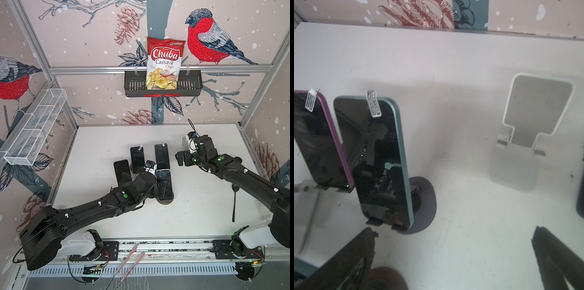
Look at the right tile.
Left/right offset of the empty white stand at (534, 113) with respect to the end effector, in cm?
10 centimetres to the right

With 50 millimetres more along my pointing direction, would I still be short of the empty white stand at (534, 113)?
Yep

